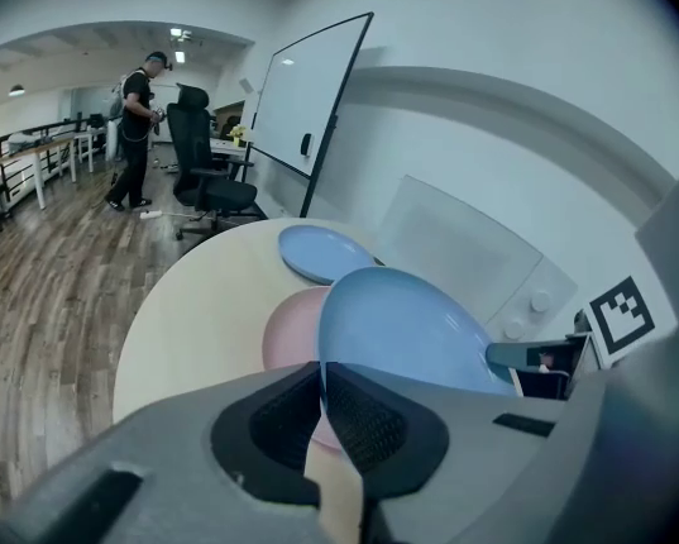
Q: What depth would a depth sensor at the camera report for the blue plate at (x=403, y=332) in centimetres? Just the number.
A: 20.0
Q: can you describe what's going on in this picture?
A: a gripper is reaching over a round, light-topped table with some plates on it. behind it there's an office-like room with a wood-look floor, a whiteboard and a swivel chair. a person in dark clothes is standing further back near some desks.
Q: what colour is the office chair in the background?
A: the office chair is black.
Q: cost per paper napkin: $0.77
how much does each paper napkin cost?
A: $0.77 each
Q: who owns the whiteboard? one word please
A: unknown
